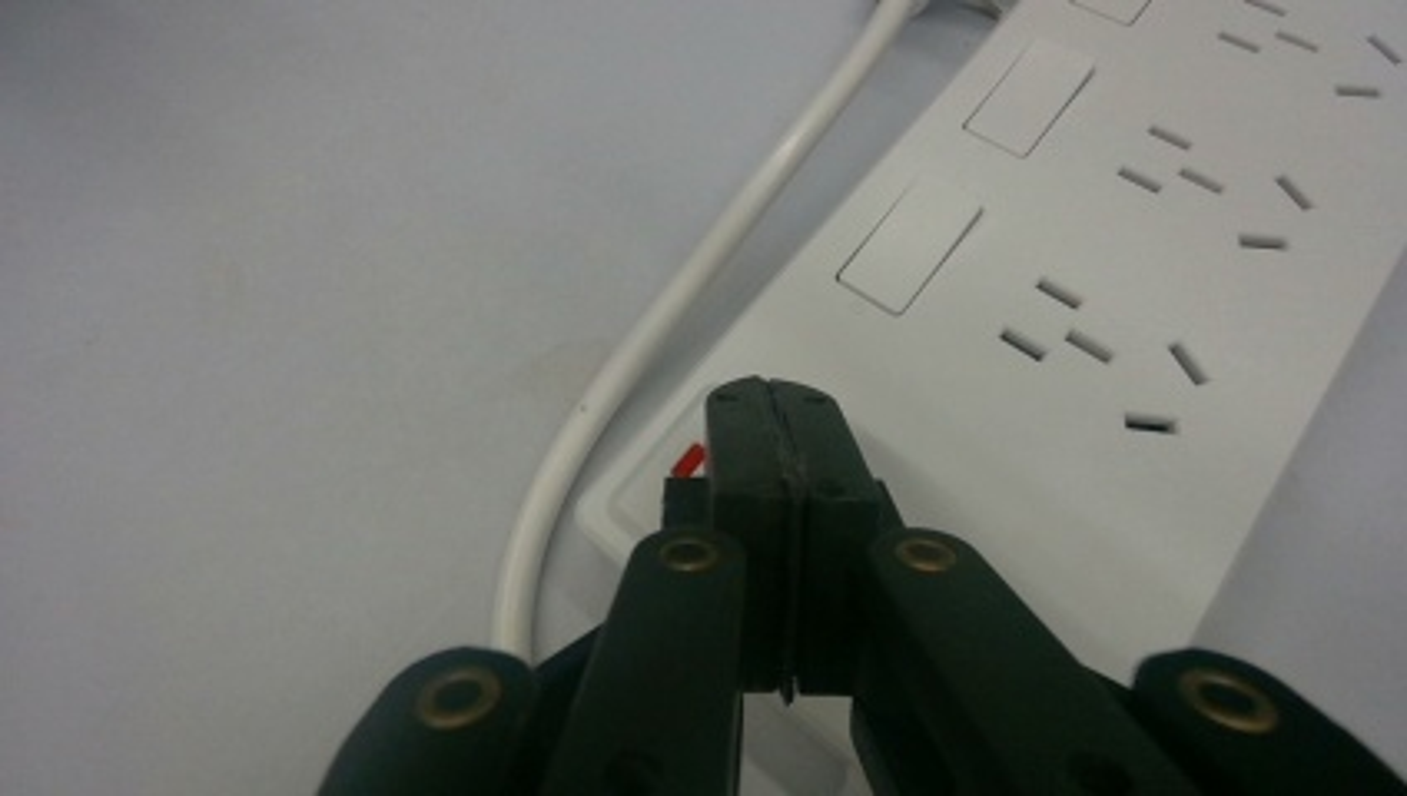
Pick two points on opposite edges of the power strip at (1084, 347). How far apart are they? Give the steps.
Physical span: about 8.5 cm
Edges: (879, 164), (1258, 502)
Span in the image = sqrt((1258 - 879)^2 + (502 - 164)^2) = 508 px
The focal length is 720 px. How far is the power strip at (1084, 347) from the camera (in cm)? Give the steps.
Distance from the camera = focal length * physical span / span in the image = 720 * 8.5 / 508 = 12.0 cm
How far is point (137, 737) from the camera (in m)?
0.13
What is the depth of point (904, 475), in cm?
11.4
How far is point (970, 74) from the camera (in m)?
0.15
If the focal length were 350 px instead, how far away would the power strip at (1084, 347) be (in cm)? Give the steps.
Distance from the camera = focal length * physical span / span in the image = 350 * 8.5 / 508 = 5.9 cm
